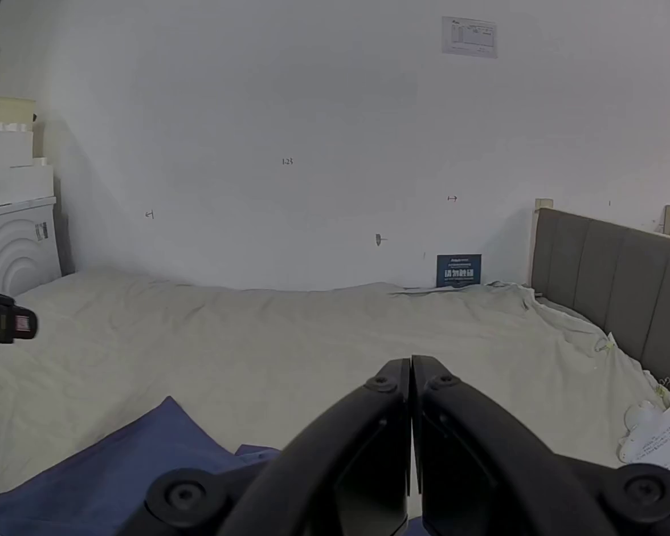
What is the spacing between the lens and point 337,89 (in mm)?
1062

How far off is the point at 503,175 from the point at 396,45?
651 millimetres

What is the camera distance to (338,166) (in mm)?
1142

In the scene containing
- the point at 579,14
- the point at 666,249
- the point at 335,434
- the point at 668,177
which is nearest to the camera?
the point at 335,434

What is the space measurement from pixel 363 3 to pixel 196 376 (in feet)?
4.299

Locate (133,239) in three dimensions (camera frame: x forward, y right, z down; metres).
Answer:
(1.336, -0.936, -0.094)

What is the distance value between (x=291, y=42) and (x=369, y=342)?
1.082m

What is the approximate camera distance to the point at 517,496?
0.044 meters

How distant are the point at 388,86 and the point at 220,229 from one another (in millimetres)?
847

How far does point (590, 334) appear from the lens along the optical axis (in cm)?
60.6

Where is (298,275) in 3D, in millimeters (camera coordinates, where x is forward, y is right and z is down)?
(1272, -142, 29)

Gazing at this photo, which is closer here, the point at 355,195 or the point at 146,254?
the point at 355,195

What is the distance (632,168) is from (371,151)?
3.934 feet

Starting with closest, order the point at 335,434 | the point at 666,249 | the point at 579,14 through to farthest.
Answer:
the point at 335,434 < the point at 666,249 < the point at 579,14

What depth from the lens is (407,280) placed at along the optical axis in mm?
1229

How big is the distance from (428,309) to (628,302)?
1.904 ft

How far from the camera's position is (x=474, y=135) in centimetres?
104.6

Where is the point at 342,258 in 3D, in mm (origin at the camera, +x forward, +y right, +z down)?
(1234, 26, -37)

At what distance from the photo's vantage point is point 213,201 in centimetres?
123.7

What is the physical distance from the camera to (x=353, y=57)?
1.020m

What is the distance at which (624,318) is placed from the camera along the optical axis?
0.522m

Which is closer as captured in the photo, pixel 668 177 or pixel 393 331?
pixel 393 331
